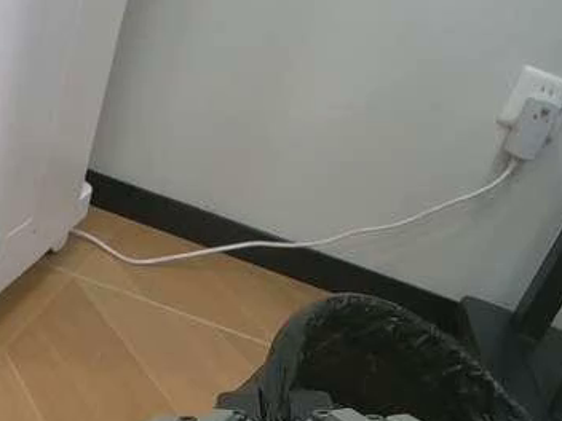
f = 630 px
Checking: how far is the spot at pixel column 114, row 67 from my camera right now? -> That's 983 millimetres.
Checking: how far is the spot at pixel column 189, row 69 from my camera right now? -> That's 976 millimetres.
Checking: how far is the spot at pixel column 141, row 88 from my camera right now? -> That's 990 millimetres.
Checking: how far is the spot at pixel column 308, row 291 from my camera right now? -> That's 1035 millimetres.
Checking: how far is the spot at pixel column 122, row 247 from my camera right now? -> That's 952 millimetres.
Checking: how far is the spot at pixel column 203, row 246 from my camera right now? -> That's 1052 millimetres.
